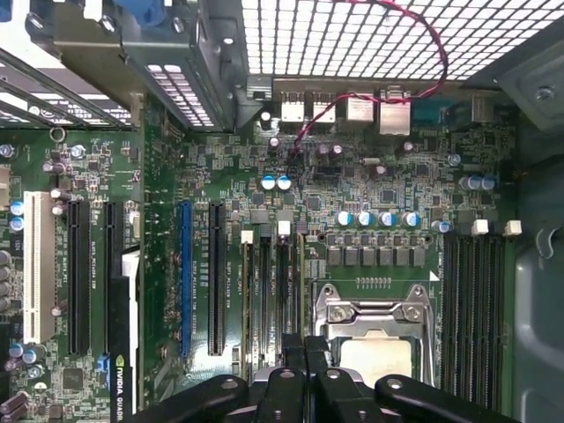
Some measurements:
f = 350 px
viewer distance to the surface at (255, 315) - 21cm
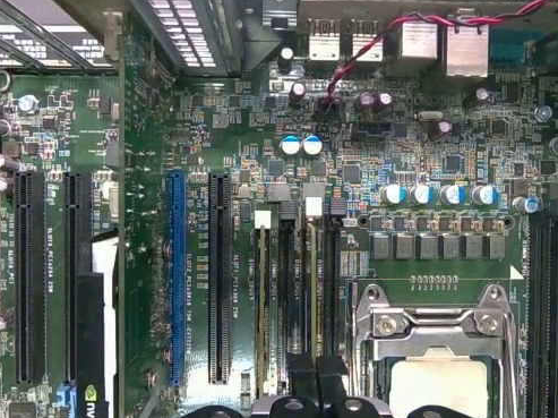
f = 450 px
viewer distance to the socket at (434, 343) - 20cm
